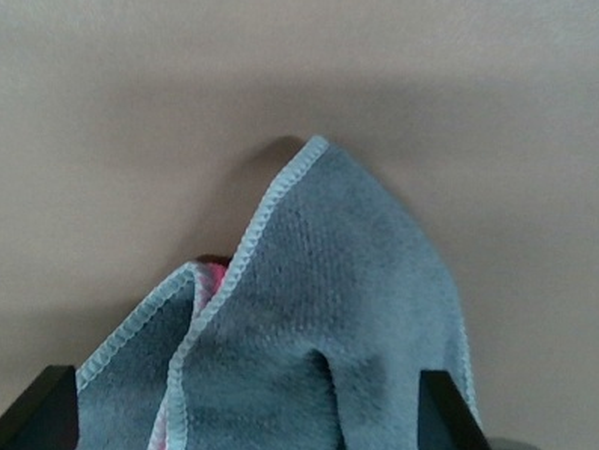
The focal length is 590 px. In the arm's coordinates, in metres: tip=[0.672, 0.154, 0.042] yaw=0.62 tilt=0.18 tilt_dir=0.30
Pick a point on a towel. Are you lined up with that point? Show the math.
Towel: at (263, 376)
Spot straight below the gripper: (250, 369)
Offset right in the image ≈ 0.004 m
Offset up in the image ≈ -0.003 m
Image right, in the arm's axes = (cos(yaw), sin(yaw)) = (cos(0.62), sin(0.62)) = (0.814, 0.581)
Image up, in the arm's axes = (-sin(yaw), cos(yaw)) = (-0.581, 0.814)
Move = offset right * image right + offset up * image up = 0.004 * (0.814, 0.581) + (-0.003) * (-0.581, 0.814) = (0.005, 0.000) m
New position = tip + move = (0.672, 0.154) + (0.005, 0.000) = (0.677, 0.154) m
Distance to move = sqrt(0.005^2 + 0.000^2) = 0.005 m
Lined up (within 0.02 m)? 0.005 < 0.02, so yes
